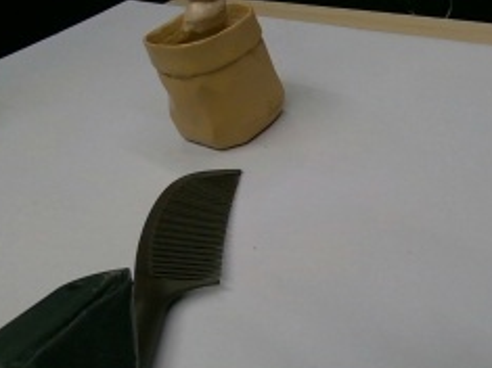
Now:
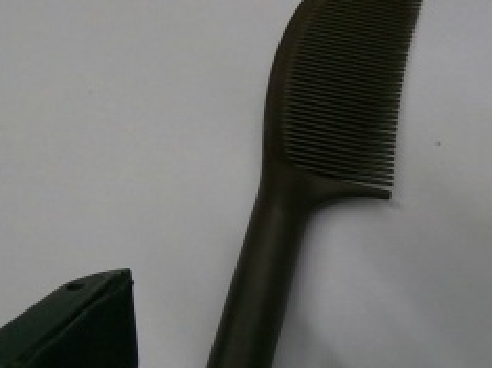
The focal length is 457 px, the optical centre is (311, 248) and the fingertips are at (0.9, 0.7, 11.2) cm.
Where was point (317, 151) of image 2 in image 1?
[171, 267]
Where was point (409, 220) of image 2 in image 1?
[236, 295]
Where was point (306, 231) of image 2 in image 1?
[167, 317]
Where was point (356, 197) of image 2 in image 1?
[199, 288]
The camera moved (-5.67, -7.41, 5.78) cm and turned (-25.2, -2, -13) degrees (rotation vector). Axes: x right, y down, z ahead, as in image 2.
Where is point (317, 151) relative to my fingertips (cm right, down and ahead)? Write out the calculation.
In image 1: (171, 267)
Lens distortion: small
Without the rotation = (171, 267) rotated by (25.2, 2, 13) degrees = (199, 24)
Parallax in y = 24 − 151 = -127 px
Pixels from centre = 24 − 248 = -224 px
Depth = (focal length × move down − pixels from centre × move ahead) / parallax = (457 × (-7.41) − (-224) × 5.78) / (-127) = (-3386.37 − (-1294.72)) / (-127) = -2091.65 / (-127) = 16.5 cm
Right of the camera = (x − centre x) × depth / focal length = (317 − 311) × 16.5 / 457 = 0.2 cm
Down from the camera = (y − centre y) × depth / focal length = (151 − 248) × 16.5 / 457 = -3.5 cm
Offset = (right, down, depth) − fingertips = (0.2, -3.5, 16.5) − (0.9, 0.7, 11.2) = (-0.7, -4.2, 5.3) cm
Is that point where the fingertips would close? no
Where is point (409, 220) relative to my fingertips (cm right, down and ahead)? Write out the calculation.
In image 1: (236, 295)
Lens distortion: small
Without the rotation = (236, 295) rotated by (25.2, 2, 13) degrees = (263, 72)
Parallax in y = 72 − 220 = -148 px
Pixels from centre = 72 − 248 = -176 px
Depth = (focal length × move down − pixels from centre × move ahead) / parallax = (457 × (-7.41) − (-176) × 5.78) / (-148) = (-3386.37 − (-1017.28)) / (-148) = -2369.09 / (-148) = 16.0 cm
Right of the camera = (x − centre x) × depth / focal length = (409 − 311) × 16.0 / 457 = 3.4 cm
Down from the camera = (y − centre y) × depth / focal length = (220 − 248) × 16.0 / 457 = -1.0 cm
Offset = (right, down, depth) − fingertips = (3.4, -1.0, 16.0) − (0.9, 0.7, 11.2) = (2.5, -1.7, 4.8) cm
Is that point where the fingertips would close? no
